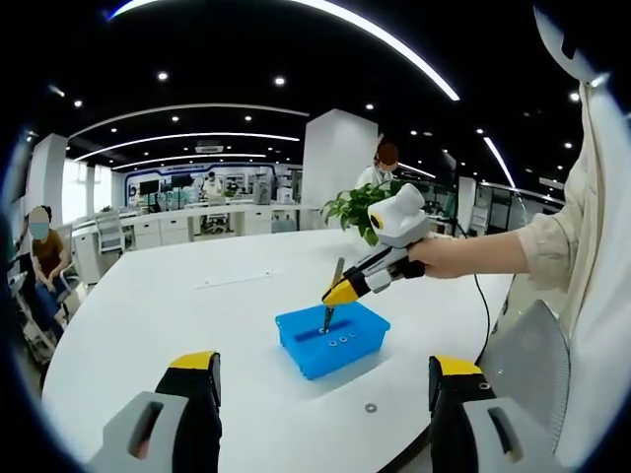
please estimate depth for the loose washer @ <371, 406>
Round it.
0.22 meters

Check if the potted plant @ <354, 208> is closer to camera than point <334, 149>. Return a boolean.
true

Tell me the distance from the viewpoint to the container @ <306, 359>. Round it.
0.25 meters

